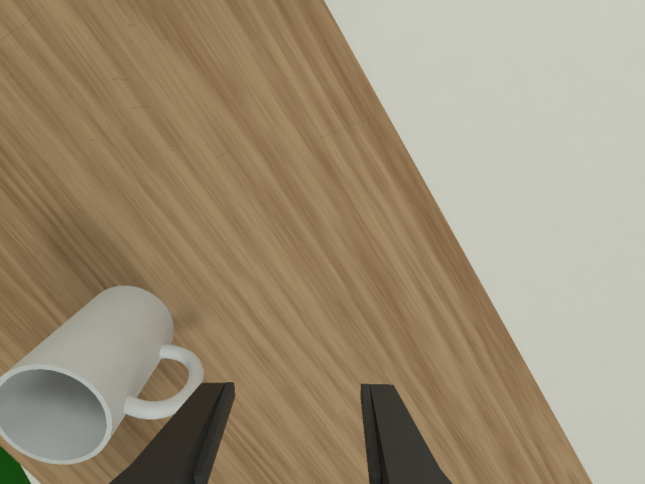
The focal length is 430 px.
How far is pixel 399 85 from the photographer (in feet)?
0.904

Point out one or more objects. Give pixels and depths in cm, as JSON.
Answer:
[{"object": "mug", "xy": [105, 363], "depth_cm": 24.4}]

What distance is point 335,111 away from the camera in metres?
0.280

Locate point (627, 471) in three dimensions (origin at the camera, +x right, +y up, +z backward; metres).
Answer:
(0.266, -0.200, -0.373)

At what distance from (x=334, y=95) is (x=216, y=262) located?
0.474 ft

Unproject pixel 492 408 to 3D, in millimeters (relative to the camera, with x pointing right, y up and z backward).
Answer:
(140, -137, -352)

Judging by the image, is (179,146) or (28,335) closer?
(179,146)

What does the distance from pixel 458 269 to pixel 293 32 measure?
19.7cm

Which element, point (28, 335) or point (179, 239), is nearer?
point (179, 239)

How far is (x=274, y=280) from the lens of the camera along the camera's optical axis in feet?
1.042

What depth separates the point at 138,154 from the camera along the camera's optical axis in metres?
0.290

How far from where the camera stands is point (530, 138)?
28.5cm

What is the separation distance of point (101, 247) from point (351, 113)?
0.203 m

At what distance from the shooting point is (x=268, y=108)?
0.279 meters

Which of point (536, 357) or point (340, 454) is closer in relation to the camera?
point (536, 357)

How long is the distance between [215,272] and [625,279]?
0.997 feet

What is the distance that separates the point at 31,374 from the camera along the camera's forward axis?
0.263m

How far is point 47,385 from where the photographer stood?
276 mm
